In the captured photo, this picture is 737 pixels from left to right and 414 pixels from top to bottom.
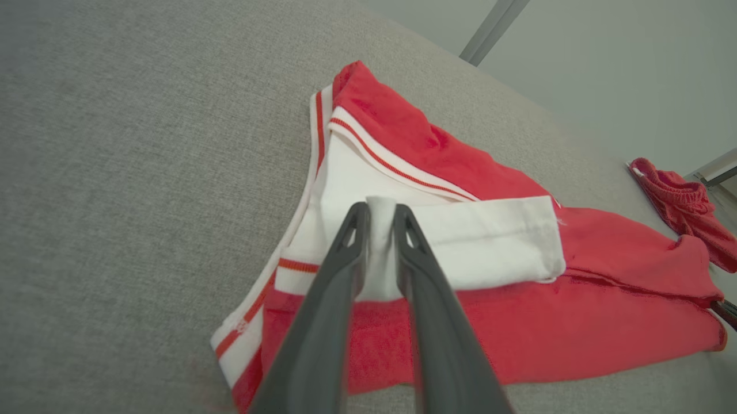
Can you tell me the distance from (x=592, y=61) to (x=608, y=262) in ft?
2.348

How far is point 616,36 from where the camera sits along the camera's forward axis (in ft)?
2.044

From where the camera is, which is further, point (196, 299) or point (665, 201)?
point (665, 201)

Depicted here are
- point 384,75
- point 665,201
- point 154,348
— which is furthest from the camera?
point 665,201

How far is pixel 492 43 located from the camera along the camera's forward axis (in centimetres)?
65.5

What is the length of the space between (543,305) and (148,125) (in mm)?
239

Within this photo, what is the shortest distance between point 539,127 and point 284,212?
1.079 feet

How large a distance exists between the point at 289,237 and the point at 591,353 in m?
0.203

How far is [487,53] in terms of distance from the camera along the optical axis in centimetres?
67.4

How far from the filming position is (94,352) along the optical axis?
0.088 meters

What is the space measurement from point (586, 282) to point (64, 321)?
0.918 ft

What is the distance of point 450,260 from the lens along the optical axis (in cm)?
12.9

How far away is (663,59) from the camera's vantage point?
0.650m

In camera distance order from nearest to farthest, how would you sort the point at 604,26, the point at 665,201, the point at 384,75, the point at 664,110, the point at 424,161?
1. the point at 424,161
2. the point at 384,75
3. the point at 665,201
4. the point at 604,26
5. the point at 664,110

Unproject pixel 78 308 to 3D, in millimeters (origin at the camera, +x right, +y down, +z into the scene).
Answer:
(-100, 38, 90)

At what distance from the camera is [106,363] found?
88 millimetres

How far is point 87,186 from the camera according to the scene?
4.18 inches

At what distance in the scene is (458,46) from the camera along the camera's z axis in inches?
26.01

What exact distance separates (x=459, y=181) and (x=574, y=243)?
3.91 inches

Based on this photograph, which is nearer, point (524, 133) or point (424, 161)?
point (424, 161)

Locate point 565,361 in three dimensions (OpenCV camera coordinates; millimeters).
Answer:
(118, 99, 163)

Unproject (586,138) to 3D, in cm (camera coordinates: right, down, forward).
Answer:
(33.1, -9.1, 41.8)

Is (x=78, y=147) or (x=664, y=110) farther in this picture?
(x=664, y=110)
